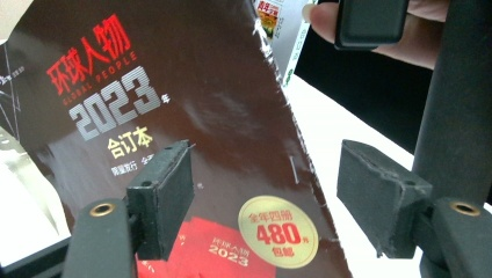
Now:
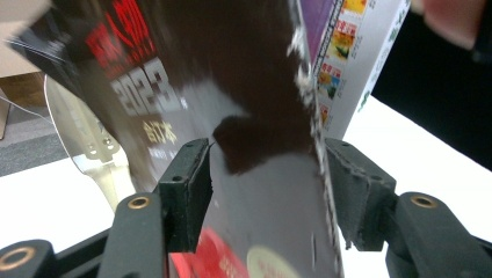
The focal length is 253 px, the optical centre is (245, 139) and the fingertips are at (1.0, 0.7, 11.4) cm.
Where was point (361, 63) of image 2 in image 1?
[284, 43]
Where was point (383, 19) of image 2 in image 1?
[300, 2]
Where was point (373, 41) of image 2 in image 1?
[292, 21]
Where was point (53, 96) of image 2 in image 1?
out of view
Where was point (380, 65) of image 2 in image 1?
[299, 45]
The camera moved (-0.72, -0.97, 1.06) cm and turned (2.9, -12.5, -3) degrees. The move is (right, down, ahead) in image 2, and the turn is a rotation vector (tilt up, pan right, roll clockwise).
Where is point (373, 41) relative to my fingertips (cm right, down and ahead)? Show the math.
Same point in image 1: (292, 21)
Lens distortion: small
With the camera's turn undone = (292, 21) rotated by (-2.9, 12.5, 3) degrees = (357, 33)
Disparity in x = 357 − 373 = -16 px
Pixels from centre = 357 − 245 = 112 px
Depth = (focal length × move right − pixels from centre × move ahead) ÷ disparity = (253 × (-0.72) − 112 × 1.06) ÷ (-16) = (-182.16 − 118.72) ÷ (-16) = -300.88 ÷ (-16) = 18.8 cm
Right of the camera = (x − centre x) × depth ÷ focal length = (373 − 245) × 18.8 ÷ 253 = 9.5 cm
Down from the camera = (y − centre y) × depth ÷ focal length = (41 − 139) × 18.8 ÷ 253 = -7.3 cm
Offset = (right, down, depth) − fingertips = (9.5, -7.3, 18.8) − (1.0, 0.7, 11.4) = (8.5, -8.0, 7.4) cm
Would closing now pinch that exact spot? no
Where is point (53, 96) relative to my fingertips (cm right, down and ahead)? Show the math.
Same point in image 1: out of view, so can't triangulate
Depth ≈ 17.7 cm
Right of the camera ≈ -13.6 cm
Down from the camera ≈ -3.0 cm
Offset = (right, down, depth) − fingertips = (-13.6, -3.0, 17.7) − (1.0, 0.7, 11.4) = (-14.6, -3.7, 6.3) cm
Would closing now pinch that exact spot? no
